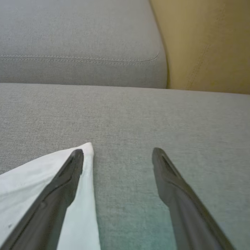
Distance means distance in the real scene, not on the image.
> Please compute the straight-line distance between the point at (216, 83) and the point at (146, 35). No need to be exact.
228 millimeters
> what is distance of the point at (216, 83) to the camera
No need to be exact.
358 millimeters
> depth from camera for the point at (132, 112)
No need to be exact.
241 millimeters
